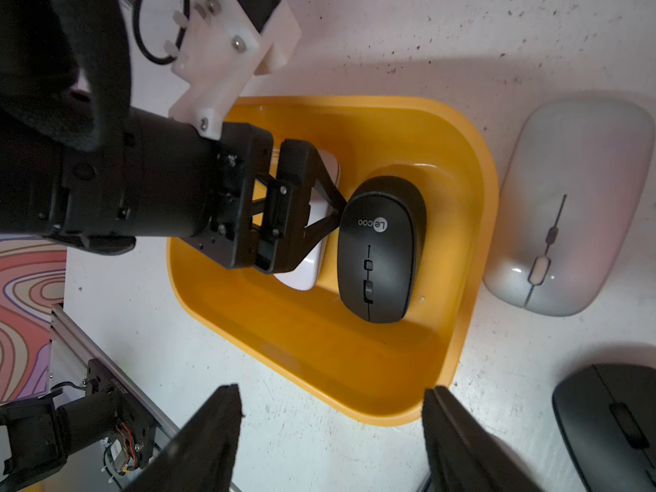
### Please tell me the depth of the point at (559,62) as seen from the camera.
0.159 m from the camera.

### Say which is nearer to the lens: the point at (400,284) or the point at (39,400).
The closer one is the point at (400,284).

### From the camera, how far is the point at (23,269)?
Estimated at 0.539 m.

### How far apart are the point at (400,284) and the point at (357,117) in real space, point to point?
Around 0.103 m.

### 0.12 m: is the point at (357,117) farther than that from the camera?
Yes.

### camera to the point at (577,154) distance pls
Approximately 0.141 m.

